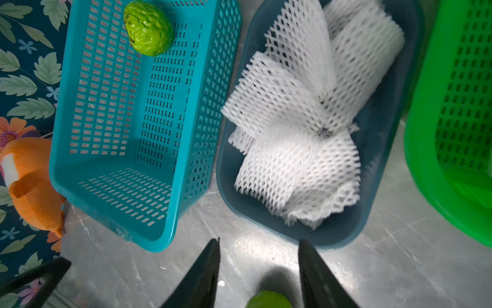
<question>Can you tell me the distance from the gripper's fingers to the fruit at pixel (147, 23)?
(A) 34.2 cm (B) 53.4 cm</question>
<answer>(A)</answer>
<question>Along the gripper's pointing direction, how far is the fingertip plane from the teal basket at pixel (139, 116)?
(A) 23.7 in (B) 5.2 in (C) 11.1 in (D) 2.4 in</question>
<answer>(C)</answer>
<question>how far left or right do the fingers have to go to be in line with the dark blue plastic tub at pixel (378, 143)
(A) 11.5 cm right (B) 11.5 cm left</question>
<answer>(A)</answer>
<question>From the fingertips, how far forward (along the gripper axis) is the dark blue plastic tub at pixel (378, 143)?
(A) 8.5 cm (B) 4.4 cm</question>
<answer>(A)</answer>
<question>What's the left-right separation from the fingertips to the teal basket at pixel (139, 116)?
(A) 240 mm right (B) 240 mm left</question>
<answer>(B)</answer>
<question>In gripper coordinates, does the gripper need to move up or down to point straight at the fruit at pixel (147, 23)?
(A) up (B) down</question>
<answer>(A)</answer>
